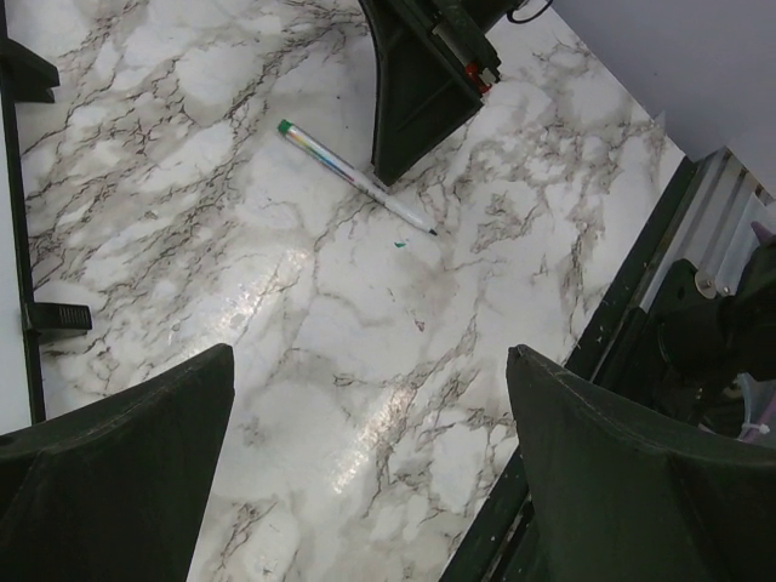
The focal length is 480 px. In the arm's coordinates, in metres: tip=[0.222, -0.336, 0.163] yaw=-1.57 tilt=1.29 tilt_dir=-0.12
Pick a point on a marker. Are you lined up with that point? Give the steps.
Marker: at (286, 127)
Spot straight below the gripper: (279, 418)
Gap right in the picture ≈ -0.014 m
Gap up in the picture ≈ 0.199 m
Picture right, in the arm's axes = (cos(yaw), sin(yaw)) = (cos(-1.57), sin(-1.57)) = (0.001, -1.000)
Picture up, in the arm's axes = (-sin(yaw), cos(yaw)) = (1.000, 0.001)
Move = gap right × picture right + gap up × picture up = -0.014 × (0.001, -1.000) + 0.199 × (1.000, 0.001) = (0.199, 0.014) m
New position = tip + move = (0.222, -0.336) + (0.199, 0.014) = (0.421, -0.322) m
Distance to move = √(0.199² + 0.014²) = 0.199 m
Lined up (within 0.02 m)? 0.199 ≥ 0.02, so no
